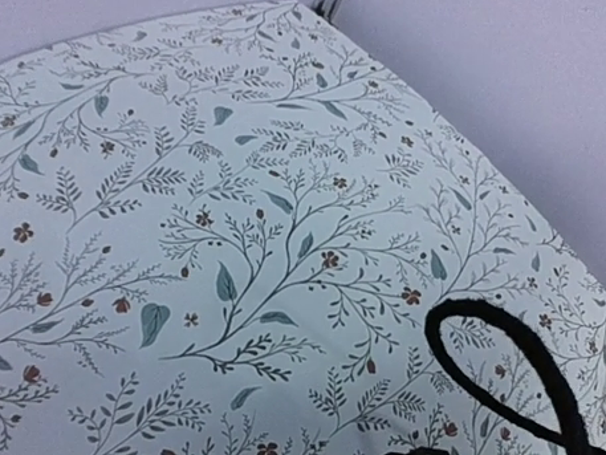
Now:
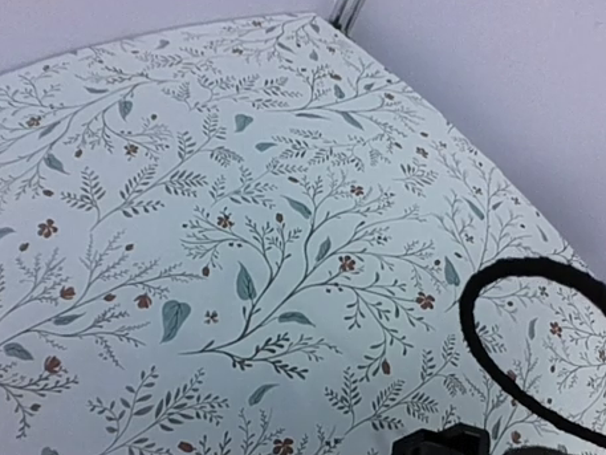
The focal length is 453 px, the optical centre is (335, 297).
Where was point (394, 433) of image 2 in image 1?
[380, 435]
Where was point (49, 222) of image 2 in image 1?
[25, 225]
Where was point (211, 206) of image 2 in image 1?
[190, 203]
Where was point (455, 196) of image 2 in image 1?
[441, 187]
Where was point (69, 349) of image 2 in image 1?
[48, 357]
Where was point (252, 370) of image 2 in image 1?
[234, 374]
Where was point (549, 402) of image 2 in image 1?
[539, 397]
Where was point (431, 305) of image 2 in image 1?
[417, 301]
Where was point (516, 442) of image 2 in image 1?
[505, 439]
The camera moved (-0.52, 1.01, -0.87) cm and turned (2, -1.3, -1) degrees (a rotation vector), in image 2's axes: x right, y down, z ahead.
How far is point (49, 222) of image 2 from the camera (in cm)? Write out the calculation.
Same point in image 1: (25, 225)
Lens distortion: too large to triangulate
Depth by eye ~ 29.5 cm
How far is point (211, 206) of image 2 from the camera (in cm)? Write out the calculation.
Same point in image 1: (190, 203)
Lens distortion: too large to triangulate
Depth by eye ~ 35.7 cm
